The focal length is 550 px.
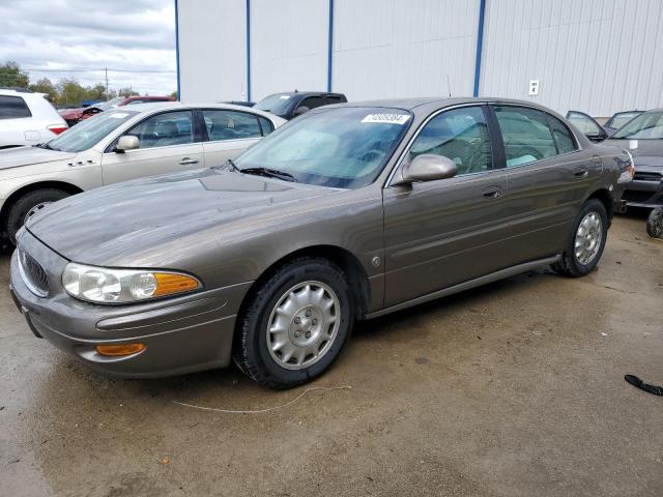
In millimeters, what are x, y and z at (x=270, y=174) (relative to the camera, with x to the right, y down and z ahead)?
(-397, -485, 3613)

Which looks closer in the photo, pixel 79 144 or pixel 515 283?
pixel 515 283

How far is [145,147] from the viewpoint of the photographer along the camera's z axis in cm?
598

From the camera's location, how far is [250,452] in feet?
8.20

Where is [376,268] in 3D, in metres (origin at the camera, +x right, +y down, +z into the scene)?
(0.26, 0.12, 3.23)

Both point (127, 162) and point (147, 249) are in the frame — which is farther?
point (127, 162)

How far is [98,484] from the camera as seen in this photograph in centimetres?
230

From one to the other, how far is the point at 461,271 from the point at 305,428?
166 cm

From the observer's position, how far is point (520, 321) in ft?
13.2

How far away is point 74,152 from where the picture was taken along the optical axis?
18.8ft

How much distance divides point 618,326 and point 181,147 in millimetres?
4650

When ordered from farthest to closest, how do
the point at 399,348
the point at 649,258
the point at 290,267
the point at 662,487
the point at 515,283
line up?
1. the point at 649,258
2. the point at 515,283
3. the point at 399,348
4. the point at 290,267
5. the point at 662,487

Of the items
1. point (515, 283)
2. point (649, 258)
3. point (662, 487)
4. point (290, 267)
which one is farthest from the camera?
point (649, 258)

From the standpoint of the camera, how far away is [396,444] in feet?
8.40

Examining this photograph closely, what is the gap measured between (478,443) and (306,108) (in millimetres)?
9304

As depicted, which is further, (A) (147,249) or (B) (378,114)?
(B) (378,114)

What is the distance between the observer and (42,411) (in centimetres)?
284

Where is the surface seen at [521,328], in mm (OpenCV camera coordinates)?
(1339, 565, 3889)

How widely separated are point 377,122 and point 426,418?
6.22ft

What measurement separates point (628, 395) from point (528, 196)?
160cm

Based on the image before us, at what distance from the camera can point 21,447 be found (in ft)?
8.32

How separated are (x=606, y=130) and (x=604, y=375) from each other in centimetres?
876

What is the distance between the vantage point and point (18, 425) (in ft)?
8.91
